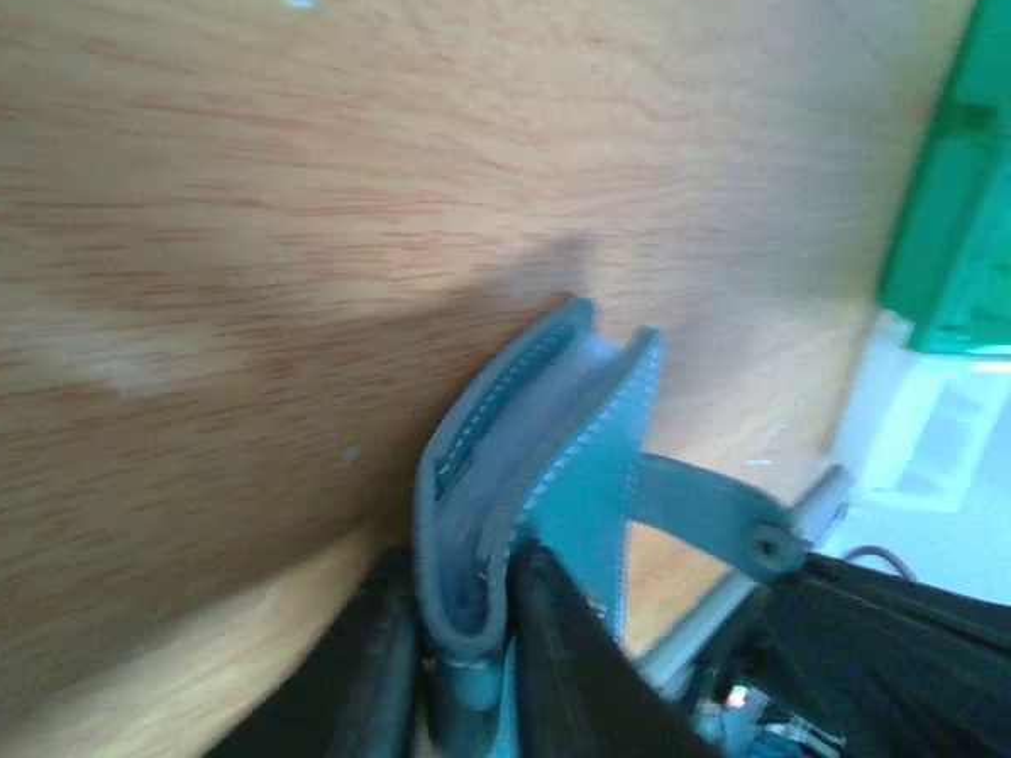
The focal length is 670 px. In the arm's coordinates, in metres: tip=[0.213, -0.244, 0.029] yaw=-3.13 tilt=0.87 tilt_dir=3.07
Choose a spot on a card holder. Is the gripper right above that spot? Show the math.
Card holder: at (520, 454)
Where the gripper would land: (368, 512)
Gap right in the image ~ 0.020 m
Gap up in the image ~ 0.008 m
Image right, in the arm's axes = (cos(yaw), sin(yaw)) = (cos(-3.13), sin(-3.13)) = (-1.000, -0.012)
Image up, in the arm's axes = (-sin(yaw), cos(yaw)) = (0.012, -1.000)
Move = gap right * image right + gap up * image up = 0.020 * (-1.000, -0.012) + 0.008 * (0.012, -1.000) = (-0.020, -0.008) m
Goal = tip + move = (0.213, -0.244) + (-0.020, -0.008) = (0.193, -0.252) m
Distance to move = sqrt((-0.020)**2 + (-0.008)**2) = 0.022 m
Lined up (within 0.02 m)? 0.022 >= 0.02, so no
